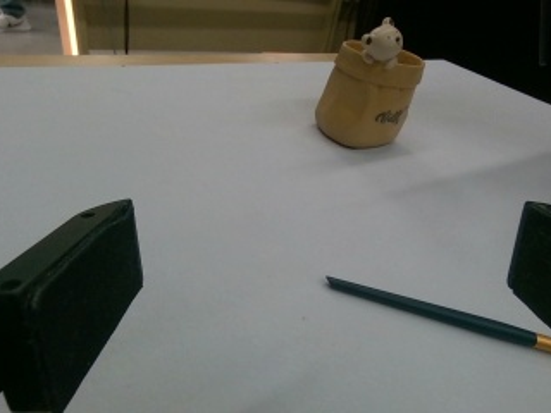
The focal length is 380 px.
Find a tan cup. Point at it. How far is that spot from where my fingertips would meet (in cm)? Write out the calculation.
Where the fingertips would meet: at (319, 213), depth ≈ 11.2 cm
Tan cup: at (369, 98), depth ≈ 30.7 cm
Ahead = object depth − fingertip depth = 30.7 − 11.2 = 19.5 cm
Right of the fingertips ≈ 5.9 cm
Down from the fingertips ≈ -9.1 cm
Distance = √(ahead² + right² + down²) = √(19.5² + 5.9² + (-9.1)²) = 22.3 cm
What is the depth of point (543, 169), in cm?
38.3
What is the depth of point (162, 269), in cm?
18.8
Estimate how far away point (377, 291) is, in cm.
19.8
